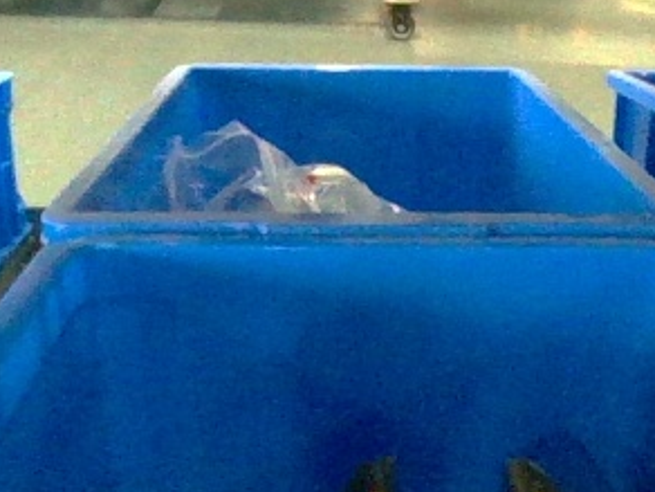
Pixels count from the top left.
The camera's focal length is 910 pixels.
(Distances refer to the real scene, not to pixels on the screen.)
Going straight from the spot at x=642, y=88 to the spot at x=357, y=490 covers seven hundred ninety-one millimetres.
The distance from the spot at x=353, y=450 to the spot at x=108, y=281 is one hundred fifty-eight millimetres.
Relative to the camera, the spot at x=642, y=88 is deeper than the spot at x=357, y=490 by seven hundred eighteen millimetres.
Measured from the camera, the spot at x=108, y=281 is four hundred fifty-nine millimetres away.
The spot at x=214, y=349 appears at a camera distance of four hundred seventy-three millimetres.
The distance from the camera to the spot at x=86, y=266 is four hundred fifty-four millimetres.
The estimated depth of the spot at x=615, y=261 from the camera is four hundred fifty millimetres.
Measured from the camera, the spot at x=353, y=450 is four hundred ninety millimetres away.
